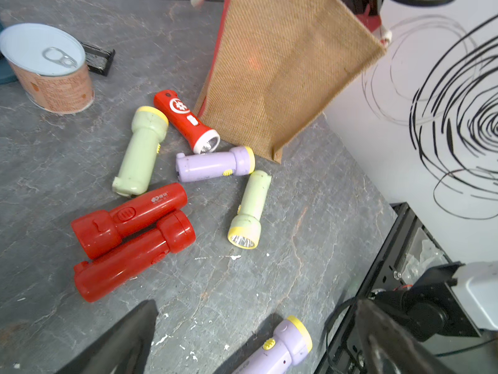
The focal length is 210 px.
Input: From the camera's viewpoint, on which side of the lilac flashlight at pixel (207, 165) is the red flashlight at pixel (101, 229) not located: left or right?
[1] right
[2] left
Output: [1] right
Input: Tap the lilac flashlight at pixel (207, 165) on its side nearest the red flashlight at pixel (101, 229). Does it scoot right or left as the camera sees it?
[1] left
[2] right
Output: [2] right
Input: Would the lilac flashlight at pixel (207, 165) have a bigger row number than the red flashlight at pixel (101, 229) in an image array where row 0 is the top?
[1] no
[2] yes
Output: [1] no
